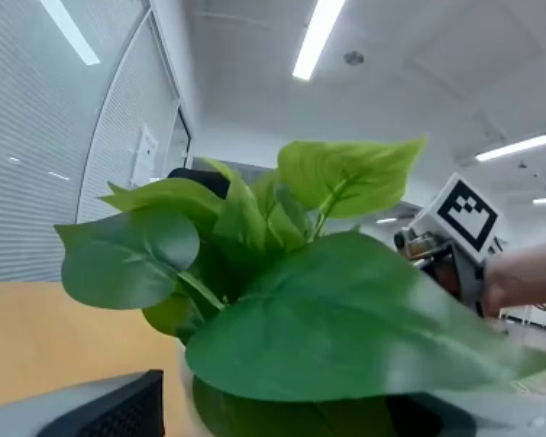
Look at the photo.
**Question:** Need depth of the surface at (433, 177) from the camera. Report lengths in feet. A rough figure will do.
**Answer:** Roughly 13 ft.

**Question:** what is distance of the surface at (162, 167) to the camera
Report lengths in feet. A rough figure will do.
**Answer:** It's 7 ft away.

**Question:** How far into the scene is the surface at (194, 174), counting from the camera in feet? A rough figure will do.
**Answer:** About 3 ft from the camera.

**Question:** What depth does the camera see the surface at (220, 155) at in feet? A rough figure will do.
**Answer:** Maybe 11 ft.

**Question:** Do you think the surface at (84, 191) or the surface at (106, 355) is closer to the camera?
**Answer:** The surface at (106, 355), by the look of it.

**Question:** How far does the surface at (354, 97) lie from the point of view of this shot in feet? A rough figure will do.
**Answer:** 11 ft from the camera.

